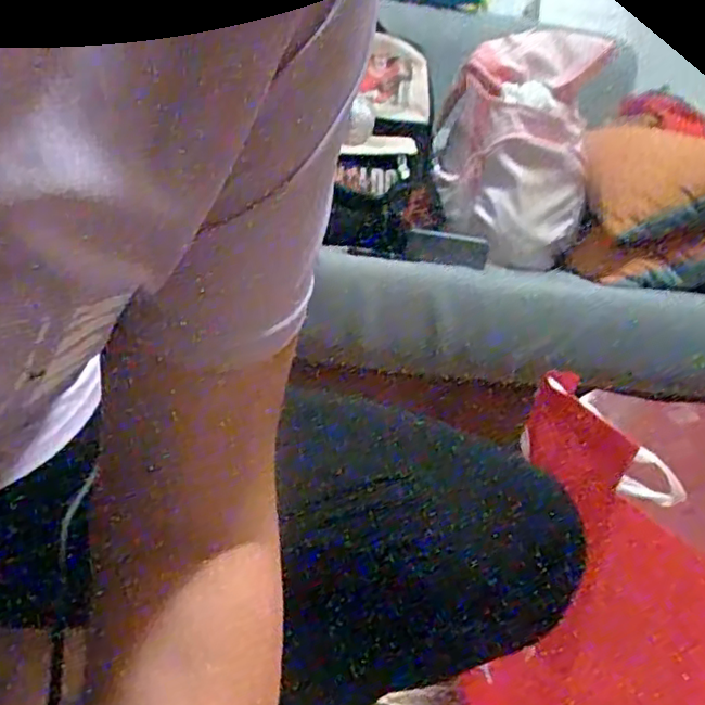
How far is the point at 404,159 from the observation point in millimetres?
1191

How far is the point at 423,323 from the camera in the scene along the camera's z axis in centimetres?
113.0

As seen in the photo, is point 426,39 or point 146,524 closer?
point 146,524

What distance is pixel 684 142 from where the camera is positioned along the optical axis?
1.12 m

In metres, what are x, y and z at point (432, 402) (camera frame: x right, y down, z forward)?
(0.122, 0.077, 1.106)

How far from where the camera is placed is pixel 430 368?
110.8 centimetres

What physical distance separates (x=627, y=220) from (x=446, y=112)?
326 mm

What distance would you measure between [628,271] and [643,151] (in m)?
0.29

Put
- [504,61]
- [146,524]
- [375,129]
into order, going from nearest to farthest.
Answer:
1. [146,524]
2. [504,61]
3. [375,129]

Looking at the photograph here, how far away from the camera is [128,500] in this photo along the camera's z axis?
30.1 centimetres

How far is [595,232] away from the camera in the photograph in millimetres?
1123

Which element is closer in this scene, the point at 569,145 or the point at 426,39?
the point at 569,145

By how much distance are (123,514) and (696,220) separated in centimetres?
92.7

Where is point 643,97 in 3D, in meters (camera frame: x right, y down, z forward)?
(0.523, -0.458, 1.298)

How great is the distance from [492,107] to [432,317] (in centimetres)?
32.4

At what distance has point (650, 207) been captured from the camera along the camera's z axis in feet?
3.50

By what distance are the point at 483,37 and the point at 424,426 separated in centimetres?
62.9

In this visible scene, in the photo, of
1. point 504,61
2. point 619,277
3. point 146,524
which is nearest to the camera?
point 146,524

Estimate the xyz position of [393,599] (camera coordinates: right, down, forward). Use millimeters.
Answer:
(59, 360, 1057)

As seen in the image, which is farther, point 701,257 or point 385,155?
point 385,155

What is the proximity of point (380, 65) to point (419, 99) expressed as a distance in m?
0.12

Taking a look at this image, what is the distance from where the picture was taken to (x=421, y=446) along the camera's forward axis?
43.92 inches

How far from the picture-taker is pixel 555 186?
103.4cm
